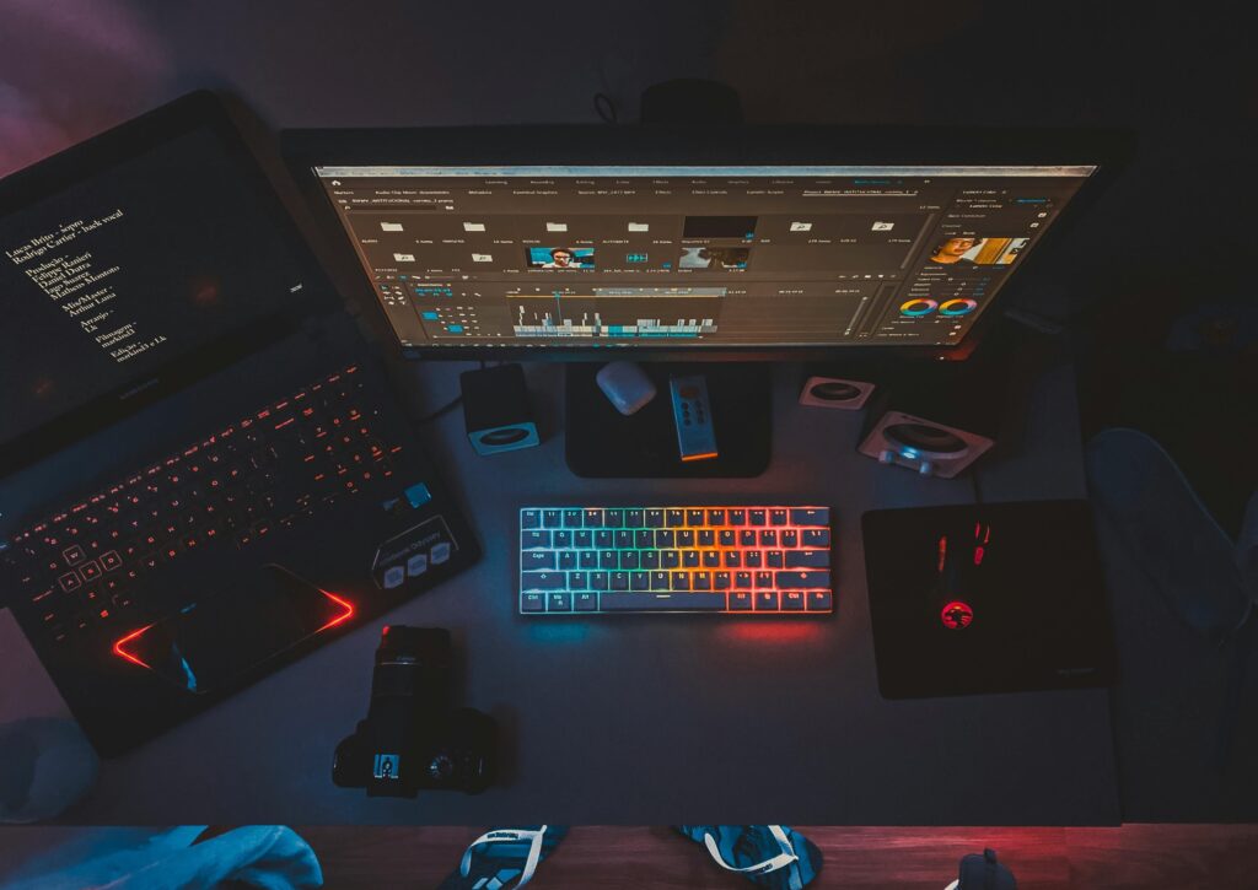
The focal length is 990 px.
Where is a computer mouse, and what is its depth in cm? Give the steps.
Pixel: (958, 572)
Opposite edges: (949, 629), (967, 523)
Size in the image = sqrt((967 - 949)^2 + (629 - 523)^2) = 108 px
Real size ≈ 10.2 cm
Distance from the camera = focal length * real size / size in the image = 990 * 10.2 / 108 = 93.5 cm
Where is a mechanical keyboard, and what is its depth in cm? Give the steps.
Pixel: (676, 561)
Opposite edges: (520, 561), (829, 561)
Size in the image = 829 - 520 = 309 px
Real size ≈ 29.5 cm
Distance from the camera = focal length * real size / size in the image = 990 * 29.5 / 309 = 94.5 cm
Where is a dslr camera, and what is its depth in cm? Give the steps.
Pixel: (417, 724)
Opposite edges: (413, 627), (418, 792)
Size in the image = sqrt((418 - 413)^2 + (792 - 627)^2) = 165 px
Real size ≈ 14.4 cm
Distance from the camera = focal length * real size / size in the image = 990 * 14.4 / 165 = 86.4 cm
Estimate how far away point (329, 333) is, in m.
0.972
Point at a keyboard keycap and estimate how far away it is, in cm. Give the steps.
Pixel: (664, 603)
Opposite edges: (600, 603), (724, 603)
Size in the image = 724 - 600 = 124 px
Real size ≈ 11.6 cm
Distance from the camera = focal length * real size / size in the image = 990 * 11.6 / 124 = 92.6 cm
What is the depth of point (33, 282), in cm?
79.5
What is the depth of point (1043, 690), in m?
0.923
